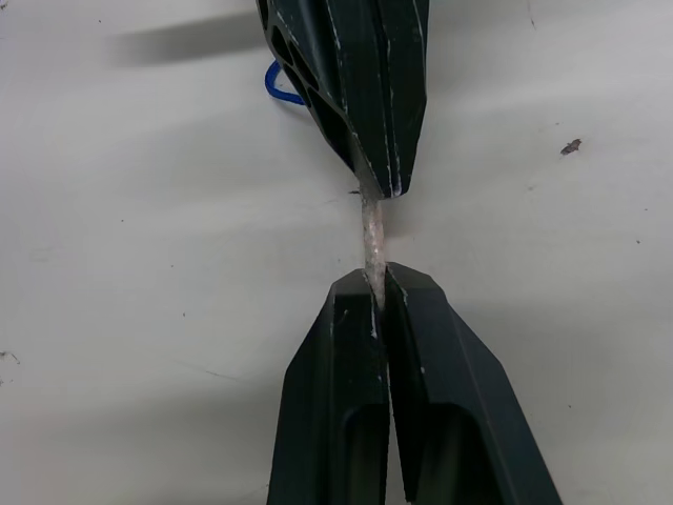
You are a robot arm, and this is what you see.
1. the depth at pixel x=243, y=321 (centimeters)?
Around 10.5 centimeters.
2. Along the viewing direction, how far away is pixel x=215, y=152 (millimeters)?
Around 120 millimeters.
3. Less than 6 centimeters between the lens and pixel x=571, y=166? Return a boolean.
False
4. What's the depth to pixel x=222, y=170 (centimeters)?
Around 11.8 centimeters.
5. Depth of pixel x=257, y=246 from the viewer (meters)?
Around 0.111 meters.
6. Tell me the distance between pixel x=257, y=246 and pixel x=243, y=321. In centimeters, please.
Around 2.0 centimeters.
